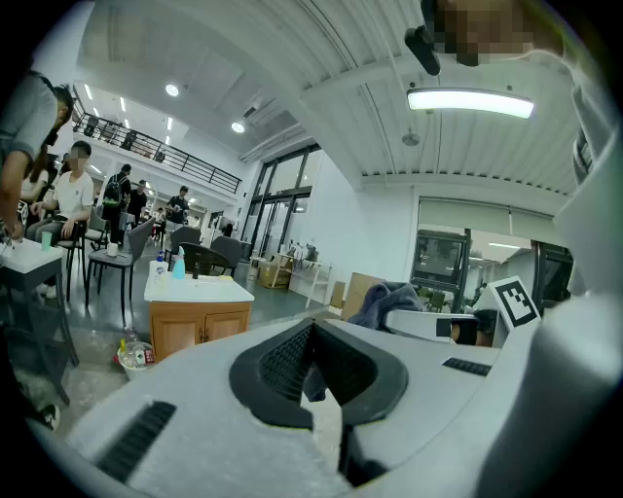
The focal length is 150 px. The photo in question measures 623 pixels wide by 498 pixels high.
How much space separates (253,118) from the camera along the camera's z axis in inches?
141.97

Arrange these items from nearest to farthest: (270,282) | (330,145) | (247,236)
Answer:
1. (330,145)
2. (270,282)
3. (247,236)

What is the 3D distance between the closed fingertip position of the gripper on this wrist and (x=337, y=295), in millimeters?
2767

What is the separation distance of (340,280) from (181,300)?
8.241 feet

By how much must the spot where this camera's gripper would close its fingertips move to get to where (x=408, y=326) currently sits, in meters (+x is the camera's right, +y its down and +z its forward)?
(0.094, 0.030, 0.016)

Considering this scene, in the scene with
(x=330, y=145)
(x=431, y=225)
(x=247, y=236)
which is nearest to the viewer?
(x=330, y=145)

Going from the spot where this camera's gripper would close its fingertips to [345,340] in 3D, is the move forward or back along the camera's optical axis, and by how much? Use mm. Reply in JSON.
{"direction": "back", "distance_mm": 36}

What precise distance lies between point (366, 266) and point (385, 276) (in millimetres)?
379

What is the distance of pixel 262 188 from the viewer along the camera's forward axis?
539.7 cm

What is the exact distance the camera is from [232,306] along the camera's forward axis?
2.565 feet

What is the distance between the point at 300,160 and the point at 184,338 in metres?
5.222

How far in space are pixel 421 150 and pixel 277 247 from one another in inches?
154.20

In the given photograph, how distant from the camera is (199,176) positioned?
14.676 ft

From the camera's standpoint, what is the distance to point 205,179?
15.378 feet

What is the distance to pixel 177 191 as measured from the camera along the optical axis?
4.044m

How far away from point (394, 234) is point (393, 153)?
1326 millimetres

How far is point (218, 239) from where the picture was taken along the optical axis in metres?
1.729

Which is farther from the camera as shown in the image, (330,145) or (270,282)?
(270,282)

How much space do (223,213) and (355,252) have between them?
552.0 centimetres

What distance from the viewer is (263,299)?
2.195 m

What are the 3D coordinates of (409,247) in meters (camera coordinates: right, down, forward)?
(1.629, 0.007, 2.158)

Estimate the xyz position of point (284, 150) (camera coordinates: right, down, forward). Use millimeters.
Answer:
(-937, -3562, 4788)

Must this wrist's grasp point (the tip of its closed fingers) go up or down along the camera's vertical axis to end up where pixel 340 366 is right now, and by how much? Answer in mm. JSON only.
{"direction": "down", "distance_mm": 19}

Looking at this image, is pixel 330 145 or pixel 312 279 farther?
pixel 312 279

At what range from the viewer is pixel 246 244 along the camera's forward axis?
485.9 centimetres

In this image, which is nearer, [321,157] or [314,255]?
[314,255]

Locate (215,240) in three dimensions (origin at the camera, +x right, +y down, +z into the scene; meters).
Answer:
(-1.227, -0.083, 1.716)
